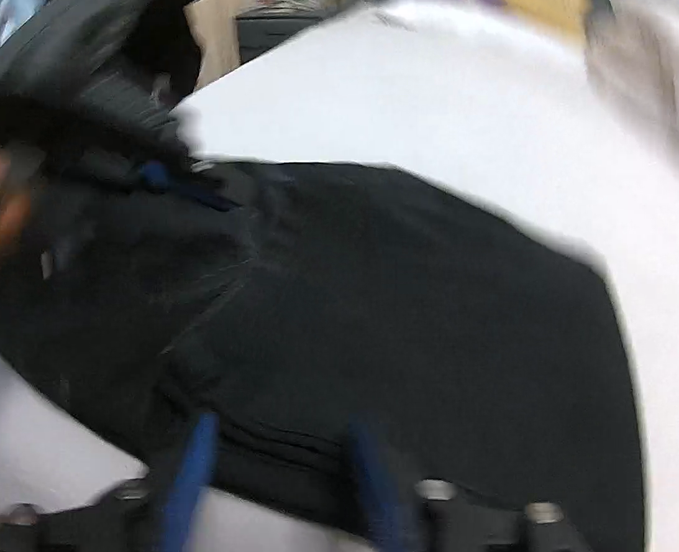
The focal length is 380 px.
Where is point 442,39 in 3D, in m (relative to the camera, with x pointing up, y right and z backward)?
(0.800, 0.376, -1.095)

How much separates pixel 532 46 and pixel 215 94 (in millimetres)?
1279

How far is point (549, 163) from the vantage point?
49.3cm

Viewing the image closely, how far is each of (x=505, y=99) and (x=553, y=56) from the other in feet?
2.828

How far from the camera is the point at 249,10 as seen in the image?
5.605ft

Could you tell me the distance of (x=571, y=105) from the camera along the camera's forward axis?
0.755m

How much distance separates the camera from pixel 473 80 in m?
0.758

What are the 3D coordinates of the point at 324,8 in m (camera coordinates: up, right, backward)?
(1.428, -0.016, -1.689)

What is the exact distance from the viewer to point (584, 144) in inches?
22.98

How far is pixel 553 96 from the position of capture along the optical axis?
780 millimetres

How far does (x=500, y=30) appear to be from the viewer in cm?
120.5

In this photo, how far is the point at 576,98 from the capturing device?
821mm

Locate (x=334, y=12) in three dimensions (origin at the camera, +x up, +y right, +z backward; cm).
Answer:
(135.2, 3.3, -164.0)

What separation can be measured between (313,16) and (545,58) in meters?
1.066

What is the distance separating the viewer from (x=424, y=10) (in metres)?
1.241
